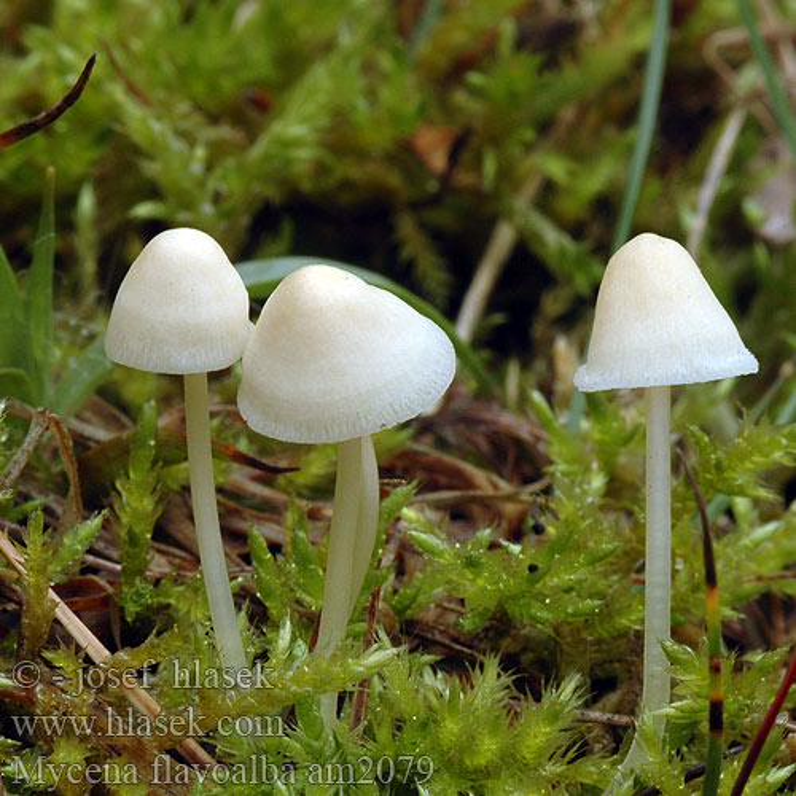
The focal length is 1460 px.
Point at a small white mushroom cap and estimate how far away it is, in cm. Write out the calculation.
Pixel: (339, 360)
Opposite edges: (242, 370), (452, 347)
Apparent span = sqrt((452 - 242)^2 + (370 - 347)^2) = 211 px
Real span: about 1.5 cm
Distance from the camera = focal length * real span / apparent span = 1460 * 1.5 / 211 = 10.4 cm
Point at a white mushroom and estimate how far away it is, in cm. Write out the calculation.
Pixel: (656, 357)
Opposite edges: (632, 763), (661, 238)
Apparent span = sqrt((661 - 632)^2 + (763 - 238)^2) = 526 px
Real span: about 4.0 cm
Distance from the camera = focal length * real span / apparent span = 1460 * 4.0 / 526 = 11.1 cm
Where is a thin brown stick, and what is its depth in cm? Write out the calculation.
Pixel: (365, 683)
Opposite edges: (355, 731), (379, 586)
Apparent span = sqrt((379 - 355)^2 + (731 - 586)^2) = 147 px
Real span: about 1.2 cm
Distance from the camera = focal length * real span / apparent span = 1460 * 1.2 / 147 = 11.9 cm
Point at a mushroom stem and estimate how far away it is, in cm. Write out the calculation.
Pixel: (655, 578)
Opposite edges: (613, 795), (664, 387)
Apparent span = sqrt((664 - 613)^2 + (795 - 387)^2) = 411 px
Real span: about 3.2 cm
Distance from the camera = focal length * real span / apparent span = 1460 * 3.2 / 411 = 11.4 cm
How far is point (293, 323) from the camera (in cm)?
10.6
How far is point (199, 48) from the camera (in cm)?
18.5
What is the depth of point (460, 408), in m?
0.170
